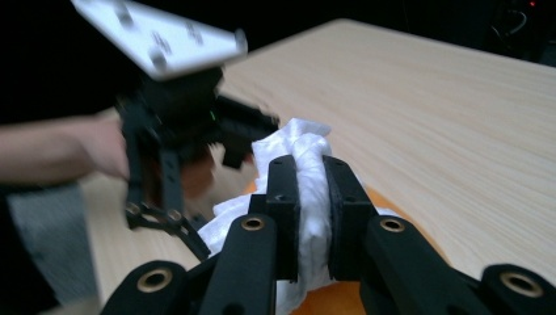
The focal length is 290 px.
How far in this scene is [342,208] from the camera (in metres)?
0.074

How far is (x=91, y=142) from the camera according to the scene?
23.6 cm

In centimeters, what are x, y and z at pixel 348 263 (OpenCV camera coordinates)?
(1.9, 2.9, 7.7)

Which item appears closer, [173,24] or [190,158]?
[173,24]

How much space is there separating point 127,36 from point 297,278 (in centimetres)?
15.4

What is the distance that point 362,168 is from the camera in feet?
0.992

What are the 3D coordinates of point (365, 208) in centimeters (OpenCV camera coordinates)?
(2.2, 1.3, 7.3)

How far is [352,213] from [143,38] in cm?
15.0

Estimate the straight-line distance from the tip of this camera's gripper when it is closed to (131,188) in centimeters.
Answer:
10.6

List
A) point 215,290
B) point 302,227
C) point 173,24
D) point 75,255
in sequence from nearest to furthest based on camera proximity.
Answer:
point 215,290 < point 302,227 < point 173,24 < point 75,255

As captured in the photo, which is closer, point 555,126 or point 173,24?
point 173,24

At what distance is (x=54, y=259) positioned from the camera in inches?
44.42

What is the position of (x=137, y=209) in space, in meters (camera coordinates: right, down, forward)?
(-0.077, 0.029, 0.156)

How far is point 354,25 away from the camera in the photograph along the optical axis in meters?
0.635

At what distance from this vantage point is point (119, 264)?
0.256 m

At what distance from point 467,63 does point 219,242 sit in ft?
1.628

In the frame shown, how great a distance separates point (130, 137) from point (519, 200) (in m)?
0.317

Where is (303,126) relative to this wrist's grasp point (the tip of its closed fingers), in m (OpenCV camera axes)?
(0.004, -0.021, 0.026)

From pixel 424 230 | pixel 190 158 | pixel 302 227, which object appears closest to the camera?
pixel 302 227

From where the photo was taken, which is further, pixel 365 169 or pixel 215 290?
pixel 365 169

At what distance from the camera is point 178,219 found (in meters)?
0.160

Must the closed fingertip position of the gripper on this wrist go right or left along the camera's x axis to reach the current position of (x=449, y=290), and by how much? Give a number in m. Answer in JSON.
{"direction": "right", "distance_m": 0.021}

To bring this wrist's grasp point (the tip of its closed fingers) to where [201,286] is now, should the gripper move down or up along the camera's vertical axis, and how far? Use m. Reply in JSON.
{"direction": "down", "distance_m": 0.022}

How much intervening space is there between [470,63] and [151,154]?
47.6 centimetres

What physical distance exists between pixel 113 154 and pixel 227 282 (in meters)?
0.211

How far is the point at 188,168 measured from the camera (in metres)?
0.213

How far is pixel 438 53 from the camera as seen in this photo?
0.479 m
